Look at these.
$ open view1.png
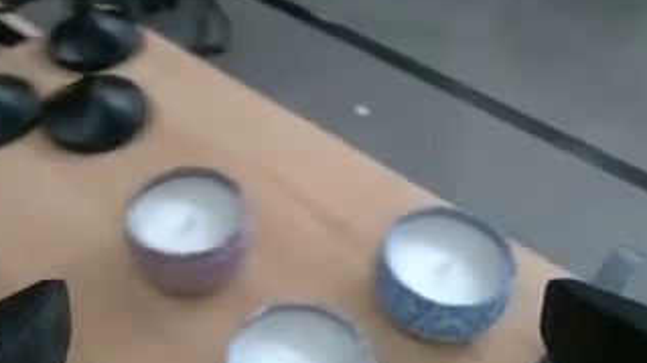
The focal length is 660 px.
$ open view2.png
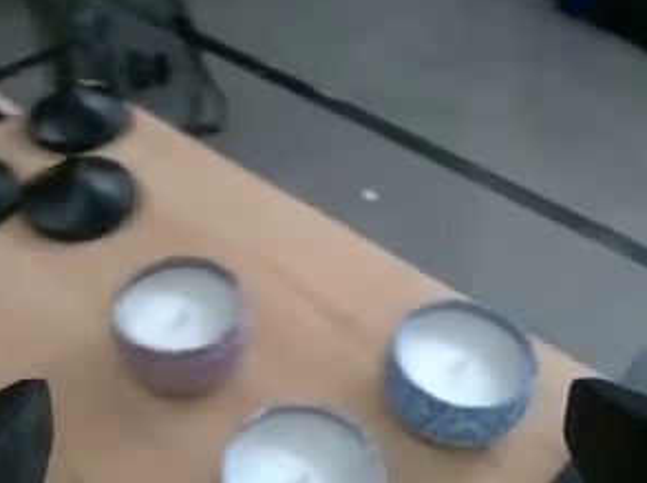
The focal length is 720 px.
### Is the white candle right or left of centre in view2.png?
right

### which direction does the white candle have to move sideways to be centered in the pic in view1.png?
left

